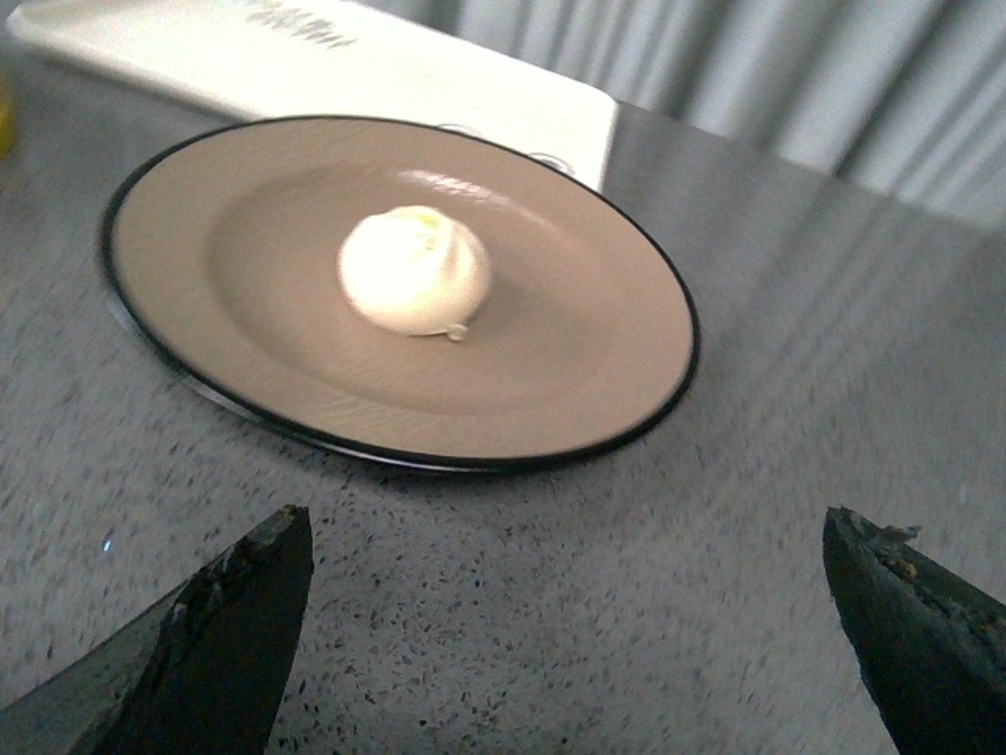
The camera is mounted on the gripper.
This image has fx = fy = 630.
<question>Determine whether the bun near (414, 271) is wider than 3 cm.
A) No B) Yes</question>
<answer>B</answer>
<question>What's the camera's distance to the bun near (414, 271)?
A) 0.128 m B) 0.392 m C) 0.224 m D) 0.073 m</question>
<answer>C</answer>
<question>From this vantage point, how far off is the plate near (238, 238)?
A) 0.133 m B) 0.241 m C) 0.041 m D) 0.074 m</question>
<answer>B</answer>
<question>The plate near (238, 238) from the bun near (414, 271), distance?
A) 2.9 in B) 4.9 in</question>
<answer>A</answer>
